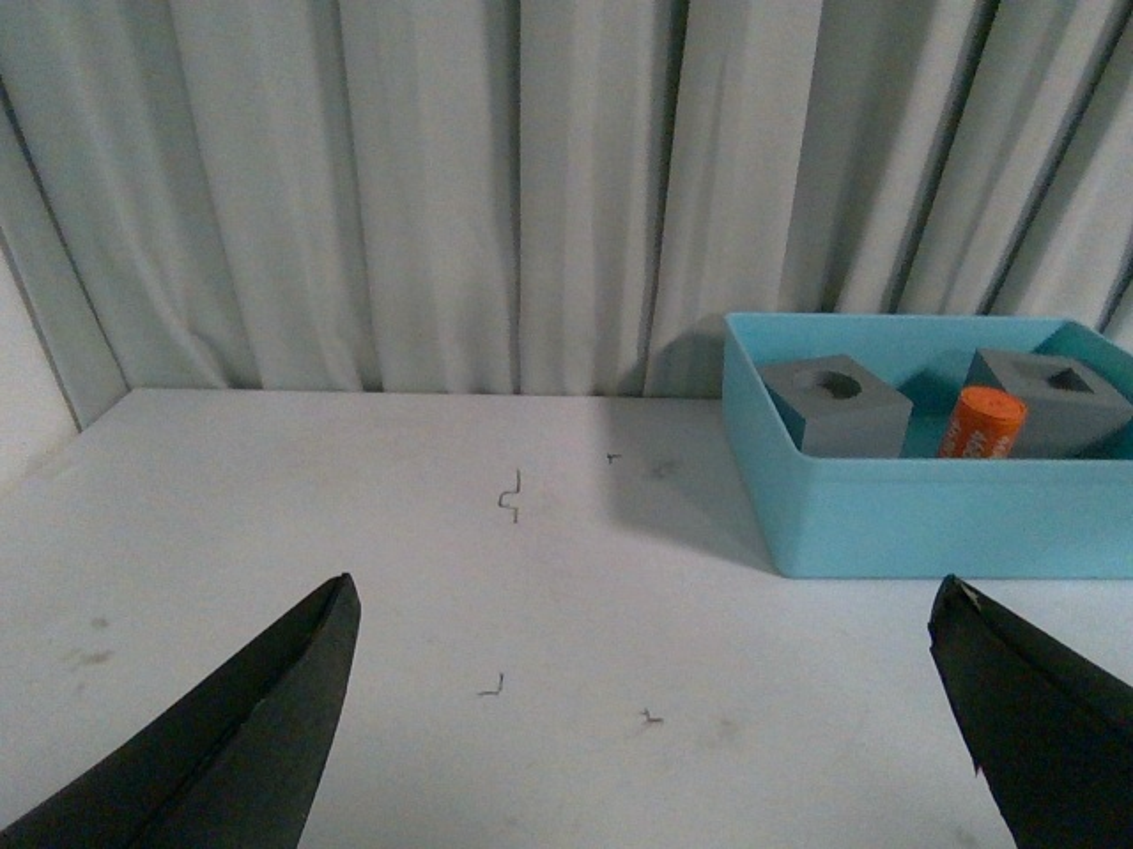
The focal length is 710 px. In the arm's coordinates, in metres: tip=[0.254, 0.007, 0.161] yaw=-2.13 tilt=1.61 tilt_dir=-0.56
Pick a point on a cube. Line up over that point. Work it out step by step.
Cube: at (840, 411)
Spot straight below the gripper: below the image
Offset right in the image ≈ 0.190 m
Offset up in the image ≈ 0.368 m
Image right, in the arm's axes = (cos(yaw), sin(yaw)) = (cos(-2.13), sin(-2.13)) = (-0.531, -0.848)
Image up, in the arm's axes = (-sin(yaw), cos(yaw)) = (0.848, -0.531)
Move = offset right × image right + offset up × image up = 0.190 × (-0.531, -0.848) + 0.368 × (0.848, -0.531) = (0.211, -0.357) m
New position = tip + move = (0.254, 0.007) + (0.211, -0.357) = (0.465, -0.350) m
Length of the move = √(0.211² + (-0.357)²) = 0.415 m
Lined up to begin with (within 0.02 m)? 0.415 ≥ 0.02, so no
